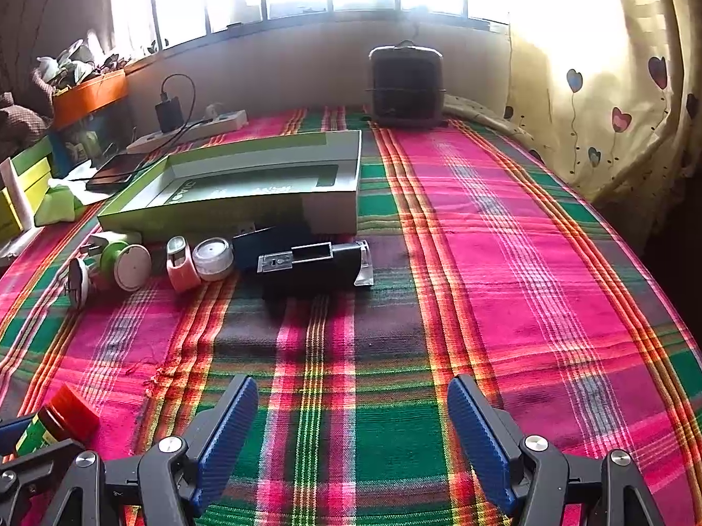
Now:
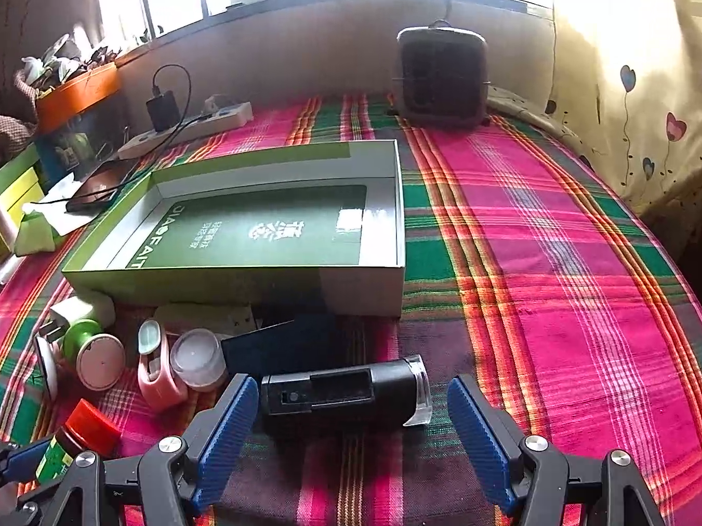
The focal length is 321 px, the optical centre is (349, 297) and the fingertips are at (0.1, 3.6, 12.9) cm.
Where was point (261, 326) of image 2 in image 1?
[260, 229]
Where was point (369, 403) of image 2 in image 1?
[329, 260]
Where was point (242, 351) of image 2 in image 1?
[246, 246]
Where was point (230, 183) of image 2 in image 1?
[231, 165]
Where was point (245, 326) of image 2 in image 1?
[249, 230]
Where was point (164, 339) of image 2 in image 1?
[188, 246]
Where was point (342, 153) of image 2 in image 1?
[320, 141]
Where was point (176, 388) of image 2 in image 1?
[195, 272]
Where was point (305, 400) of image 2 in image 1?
[288, 262]
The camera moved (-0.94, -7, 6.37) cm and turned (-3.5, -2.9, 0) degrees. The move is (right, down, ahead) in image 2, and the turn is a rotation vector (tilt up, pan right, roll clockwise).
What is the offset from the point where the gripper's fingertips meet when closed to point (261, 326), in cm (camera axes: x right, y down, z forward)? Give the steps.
Match in image 1: (260, 229)
Lens distortion: small
Without the rotation = (260, 229) rotated by (3.5, 2.9, 0) degrees = (276, 209)
Disparity in y = 209 - 326 = -117 px
Pixels from centre = 209 - 297 = -88 px
Depth = (focal length · move down - pixels from centre · move ahead) / disparity = (321 · (-7) - (-88) · 6.37) / (-117) = (-2247 - (-560.56)) / (-117) = -1686.44 / (-117) = 14.4 cm
Right of the camera ≈ -4.1 cm
Down from the camera ≈ 1.3 cm
Offset = (right, down, depth) - fingertips = (-4.1, 1.3, 14.4) - (0.1, 3.6, 12.9) = (-4.2, -2.3, 1.5) cm
Would closing now pinch that exact spot? no
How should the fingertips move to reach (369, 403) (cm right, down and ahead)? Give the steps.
Match in image 1: (329, 260)
Lens distortion: small
Without the rotation = (329, 260) rotated by (3.5, 2.9, 0) degrees = (345, 240)
Disparity in y = 240 - 403 = -163 px
Pixels from centre = 240 - 297 = -57 px
Depth = (focal length · move down - pixels from centre · move ahead) / disparity = (321 · (-7) - (-57) · 6.37) / (-163) = (-2247 - (-363.09)) / (-163) = -1883.91 / (-163) = 11.6 cm
Right of the camera ≈ 0.7 cm
Down from the camera ≈ 4.0 cm
Offset = (right, down, depth) - fingertips = (0.7, 4.0, 11.6) - (0.1, 3.6, 12.9) = (0.6, 0.4, -1.3) cm
Would closing now pinch that exact spot? yes
